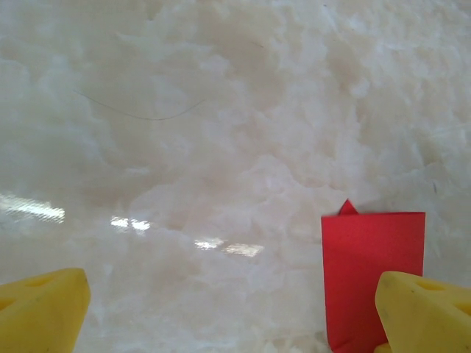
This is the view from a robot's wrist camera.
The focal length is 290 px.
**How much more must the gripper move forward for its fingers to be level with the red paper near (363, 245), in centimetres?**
approx. 11.7 centimetres

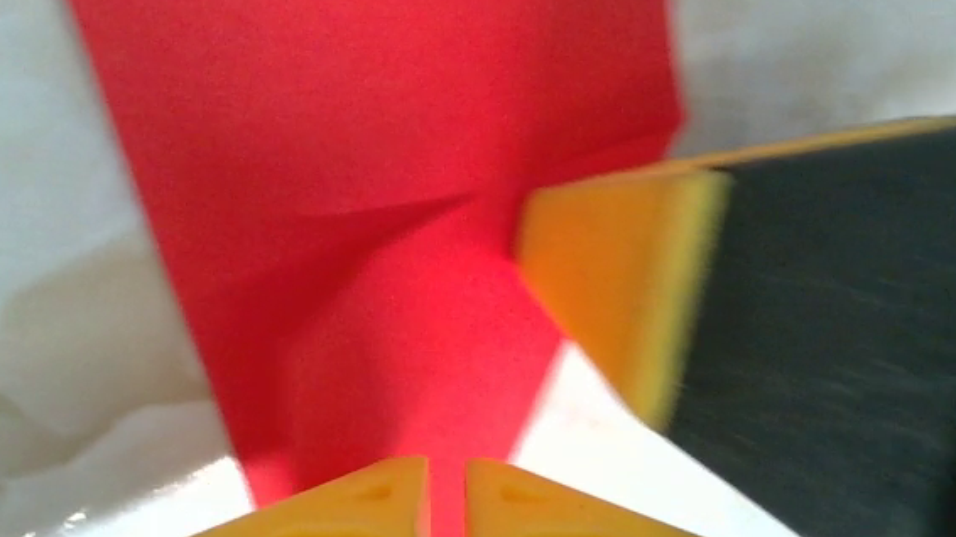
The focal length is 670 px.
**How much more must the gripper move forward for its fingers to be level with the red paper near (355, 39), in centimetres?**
approx. 3.0 centimetres

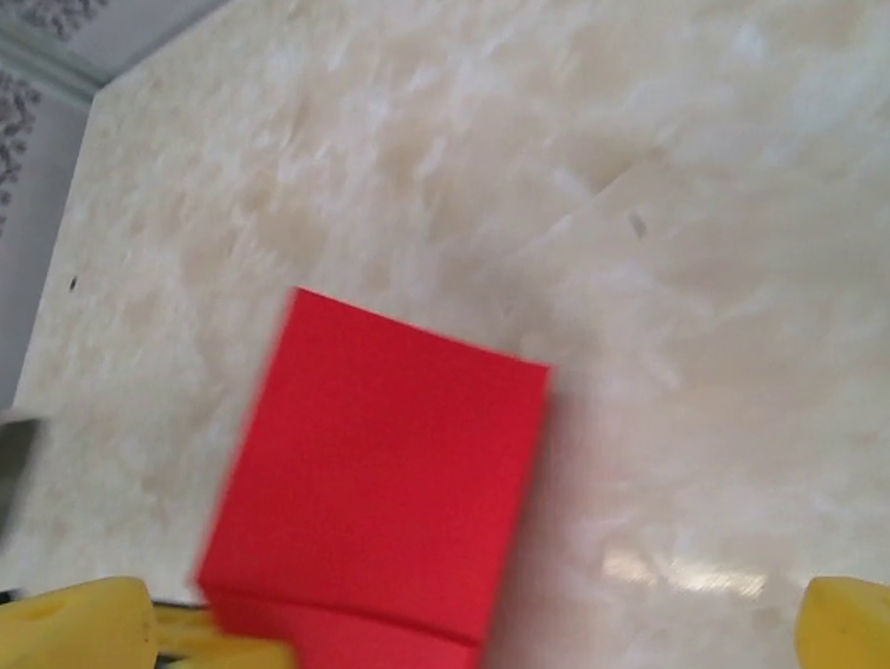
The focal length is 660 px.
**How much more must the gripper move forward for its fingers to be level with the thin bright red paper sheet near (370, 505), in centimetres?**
approx. 10.0 centimetres

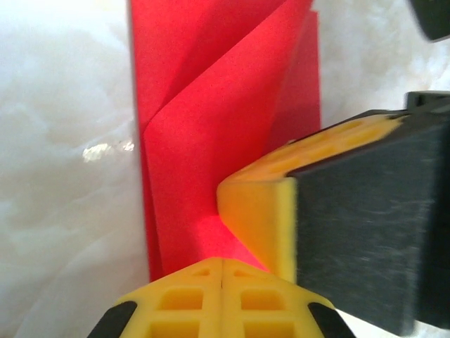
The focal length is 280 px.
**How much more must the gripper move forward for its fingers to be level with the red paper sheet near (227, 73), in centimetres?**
approx. 4.4 centimetres

